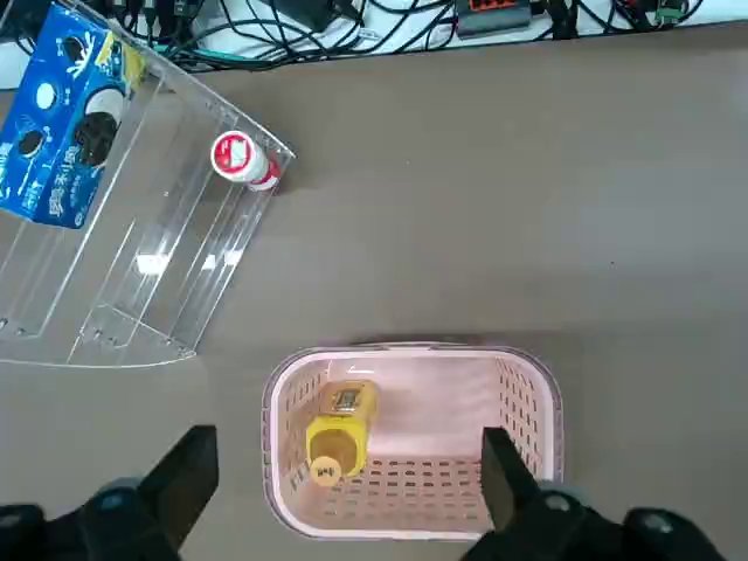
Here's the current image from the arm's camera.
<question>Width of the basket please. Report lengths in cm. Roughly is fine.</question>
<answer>19 centimetres</answer>
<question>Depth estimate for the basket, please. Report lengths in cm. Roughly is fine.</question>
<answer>46 centimetres</answer>
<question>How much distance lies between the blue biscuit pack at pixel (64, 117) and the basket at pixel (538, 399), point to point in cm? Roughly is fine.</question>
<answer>50 centimetres</answer>
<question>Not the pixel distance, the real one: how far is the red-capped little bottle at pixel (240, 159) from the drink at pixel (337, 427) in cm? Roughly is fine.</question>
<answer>31 centimetres</answer>
